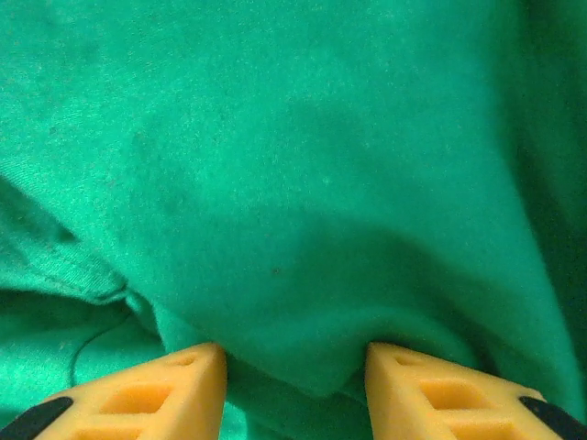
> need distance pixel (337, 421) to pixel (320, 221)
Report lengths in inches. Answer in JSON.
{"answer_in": 2.4}
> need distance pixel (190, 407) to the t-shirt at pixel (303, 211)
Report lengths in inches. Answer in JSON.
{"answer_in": 1.7}
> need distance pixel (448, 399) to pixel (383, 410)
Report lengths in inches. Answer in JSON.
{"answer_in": 0.5}
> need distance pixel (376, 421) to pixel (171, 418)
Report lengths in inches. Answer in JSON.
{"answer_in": 1.9}
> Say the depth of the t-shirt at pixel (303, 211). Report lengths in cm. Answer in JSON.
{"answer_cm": 7.6}
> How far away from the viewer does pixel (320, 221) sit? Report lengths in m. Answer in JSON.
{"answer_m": 0.076}
